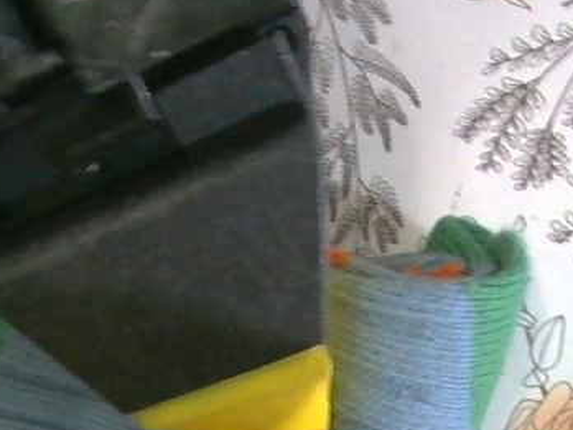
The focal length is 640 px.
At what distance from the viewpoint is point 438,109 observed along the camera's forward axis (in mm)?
169

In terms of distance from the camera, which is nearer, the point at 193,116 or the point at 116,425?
the point at 193,116

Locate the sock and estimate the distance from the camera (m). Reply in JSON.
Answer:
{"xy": [402, 404], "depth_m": 0.122}

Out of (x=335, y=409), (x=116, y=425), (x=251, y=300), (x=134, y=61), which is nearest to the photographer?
(x=134, y=61)

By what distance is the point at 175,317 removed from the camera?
0.094 meters

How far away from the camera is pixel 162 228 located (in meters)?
0.087

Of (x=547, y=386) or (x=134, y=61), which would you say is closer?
(x=134, y=61)

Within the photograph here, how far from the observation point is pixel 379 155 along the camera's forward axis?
0.171 metres

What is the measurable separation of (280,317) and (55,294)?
0.110 feet

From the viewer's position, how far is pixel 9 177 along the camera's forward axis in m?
0.085

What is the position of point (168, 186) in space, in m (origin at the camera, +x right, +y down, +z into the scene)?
(-0.016, -0.004, 0.085)

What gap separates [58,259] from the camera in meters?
0.088

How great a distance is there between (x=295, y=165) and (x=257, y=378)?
3.7cm

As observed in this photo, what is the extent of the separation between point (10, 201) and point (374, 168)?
104 millimetres

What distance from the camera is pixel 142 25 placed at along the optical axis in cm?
6.4

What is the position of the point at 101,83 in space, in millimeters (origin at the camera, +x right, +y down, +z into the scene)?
(-19, -14, 66)

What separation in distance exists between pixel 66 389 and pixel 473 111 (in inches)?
4.95

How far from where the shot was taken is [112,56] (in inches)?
2.55
